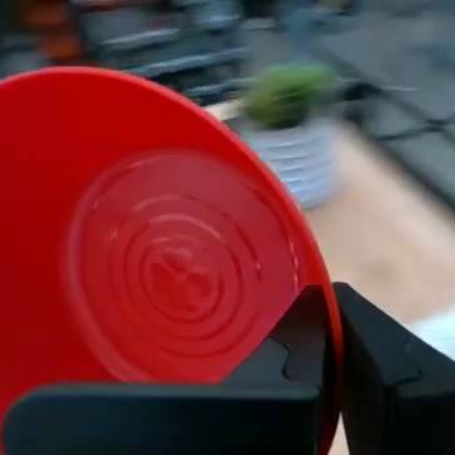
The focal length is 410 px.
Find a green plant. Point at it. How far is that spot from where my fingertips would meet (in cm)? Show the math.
Where the fingertips would meet: pixel (323, 299), depth ≈ 10.9 cm
Green plant: pixel (290, 89), depth ≈ 49.0 cm
Ahead = object depth − fingertip depth = 49.0 − 10.9 = 38.1 cm
Right of the fingertips ≈ -0.2 cm
Down from the fingertips ≈ -18.7 cm
Distance = √(ahead² + right² + down²) = √(38.1² + (-0.2)² + (-18.7)²) = 42.4 cm
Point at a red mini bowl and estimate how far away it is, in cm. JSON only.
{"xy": [108, 254], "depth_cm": 14.0}
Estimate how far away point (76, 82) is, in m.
0.100
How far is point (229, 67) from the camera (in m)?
2.303
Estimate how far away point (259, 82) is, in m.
0.508
